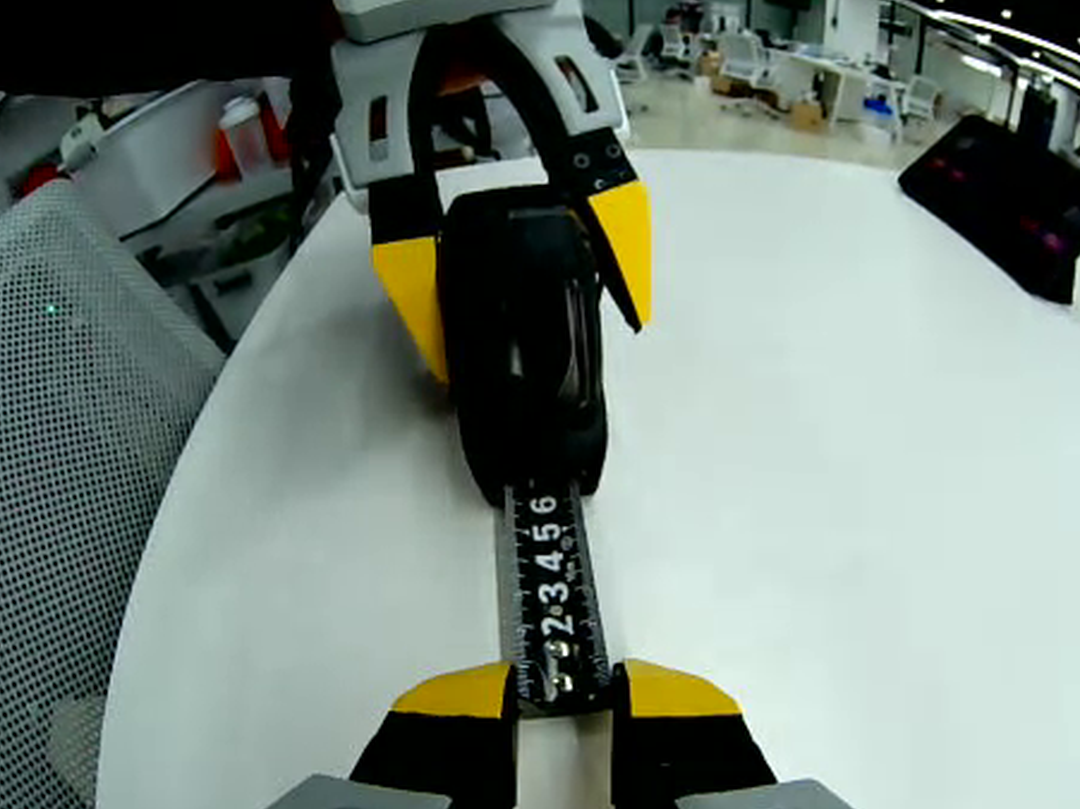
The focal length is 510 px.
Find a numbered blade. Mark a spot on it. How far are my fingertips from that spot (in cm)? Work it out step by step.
Where the fingertips would meet: at (579, 647), depth ≈ 12.5 cm
Numbered blade: at (556, 652), depth ≈ 11.8 cm
Forward = object depth - fingertip depth = 11.8 - 12.5 = -0.7 cm
Right of the fingertips ≈ -0.6 cm
Down from the fingertips ≈ -0.2 cm
Distance = √(forward² + right² + down²) = √((-0.7)² + (-0.6)² + (-0.2)²) = 0.9 cm
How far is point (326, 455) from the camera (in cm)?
18.4
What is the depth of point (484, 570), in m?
0.148
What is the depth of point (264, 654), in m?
0.125
